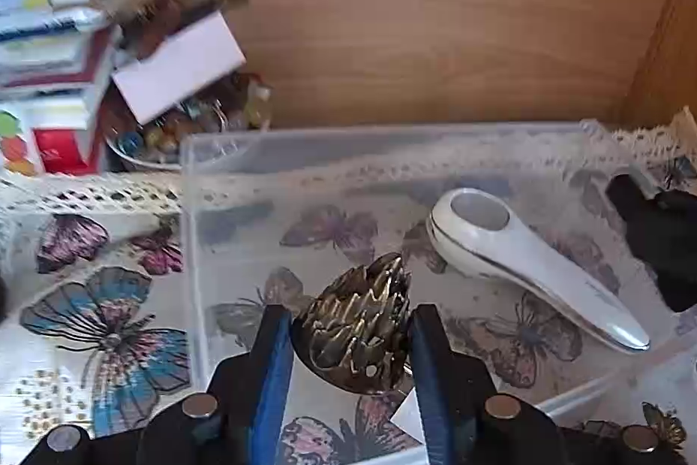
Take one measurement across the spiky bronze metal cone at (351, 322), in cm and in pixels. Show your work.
Real size ≈ 3.3 cm
Opposite edges: (351, 268), (351, 392)
Size in pixels = 392 − 268 = 124 px
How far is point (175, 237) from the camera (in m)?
0.241
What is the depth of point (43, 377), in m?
0.165
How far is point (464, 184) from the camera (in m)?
0.317
